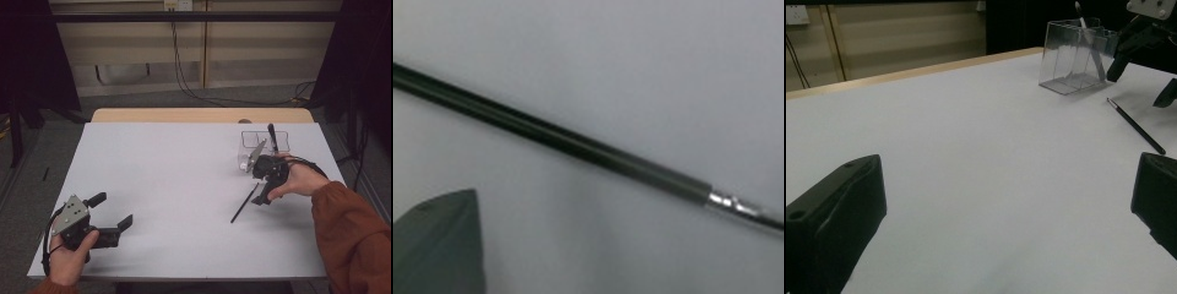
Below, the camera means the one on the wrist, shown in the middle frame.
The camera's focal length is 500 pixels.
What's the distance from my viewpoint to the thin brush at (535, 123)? 12.5 centimeters
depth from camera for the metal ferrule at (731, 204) 12.3 centimeters
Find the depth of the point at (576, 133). 12.6 centimeters
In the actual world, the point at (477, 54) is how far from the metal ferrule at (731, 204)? 7.3 centimeters
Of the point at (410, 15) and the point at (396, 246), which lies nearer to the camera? the point at (396, 246)
